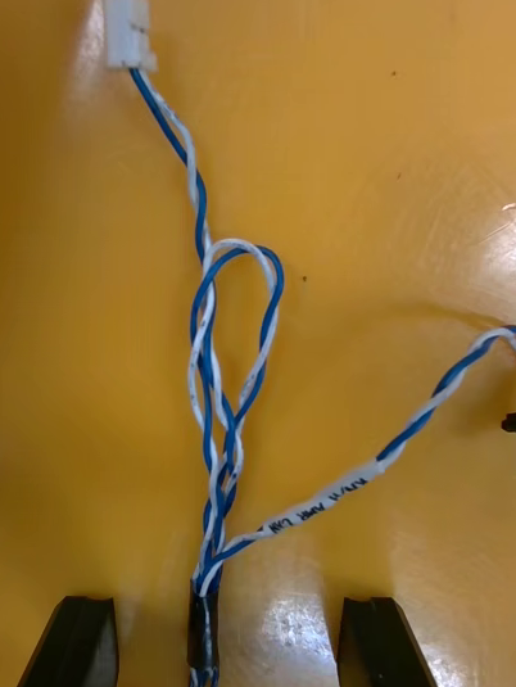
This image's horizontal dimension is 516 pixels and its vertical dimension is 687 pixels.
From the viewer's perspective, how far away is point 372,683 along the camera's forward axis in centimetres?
7.8

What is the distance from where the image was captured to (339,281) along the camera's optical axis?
0.080 m

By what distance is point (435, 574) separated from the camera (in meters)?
0.096

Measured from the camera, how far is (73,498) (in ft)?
0.293

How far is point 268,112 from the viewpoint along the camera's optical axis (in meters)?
0.073

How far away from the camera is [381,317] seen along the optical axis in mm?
82

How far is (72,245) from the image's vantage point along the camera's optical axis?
7.7 centimetres

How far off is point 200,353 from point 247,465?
23 mm

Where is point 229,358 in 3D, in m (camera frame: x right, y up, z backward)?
(-0.005, -0.003, -0.083)

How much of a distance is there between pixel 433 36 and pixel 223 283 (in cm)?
4.4

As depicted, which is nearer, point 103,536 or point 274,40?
point 274,40

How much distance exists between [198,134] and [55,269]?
30mm

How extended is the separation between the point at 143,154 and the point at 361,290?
1.52 inches

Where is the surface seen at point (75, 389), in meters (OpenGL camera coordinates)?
(-0.031, -0.008, -0.084)

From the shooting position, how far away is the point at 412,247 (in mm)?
79

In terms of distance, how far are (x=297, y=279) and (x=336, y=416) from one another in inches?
0.96

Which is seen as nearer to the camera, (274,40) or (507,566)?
(274,40)

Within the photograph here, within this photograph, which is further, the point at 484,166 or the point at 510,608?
the point at 510,608

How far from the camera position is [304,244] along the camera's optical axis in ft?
0.257

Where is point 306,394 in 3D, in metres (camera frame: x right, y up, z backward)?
(0.008, -0.009, -0.085)

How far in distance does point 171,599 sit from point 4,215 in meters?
0.076
